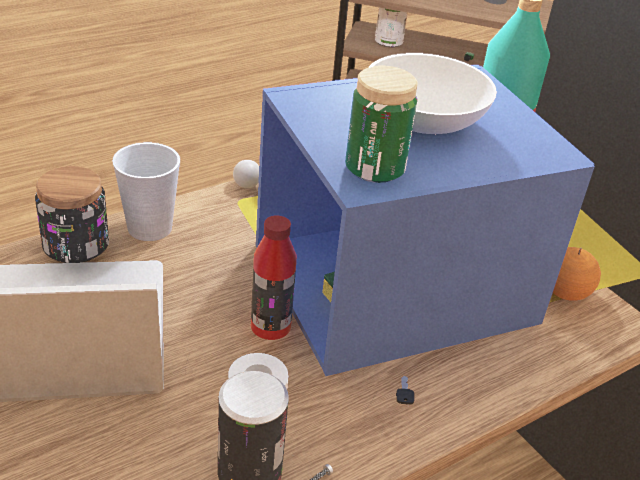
Question: Please tell me the depth of the ball at (246,174) as seen from the camera.
Answer: 125.2 centimetres

Question: Is the jar at (381,123) more remote from the camera than the bowl at (445,91)?
Answer: no

Question: Calculate the distance from the spot at (92,330) to the ball at (246,174).
Answer: 48.2 centimetres

